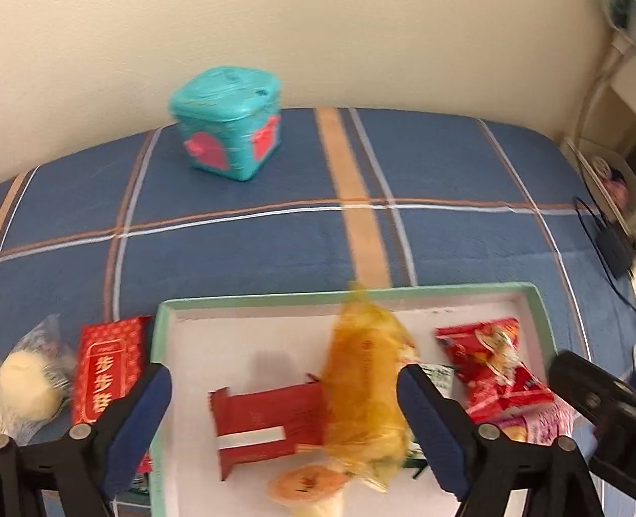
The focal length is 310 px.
**Question:** From this vantage point, how far off is the flat red packet seen at 268,422?
**Answer:** 15.6 cm

**Question:** Of the jelly cup seen at 314,493 and the teal box seen at 228,122, which is a longer way from the camera?
**Answer:** The teal box

**Question:** closer one? the surface at 393,47 / the yellow bread packet seen at 365,381
**Answer:** The yellow bread packet seen at 365,381

**Question:** Tell me the distance from the camera to the surface at 135,41.
**Answer:** 25.0 cm

**Question:** distance camera the surface at 173,318
**Answer:** 19.3 cm

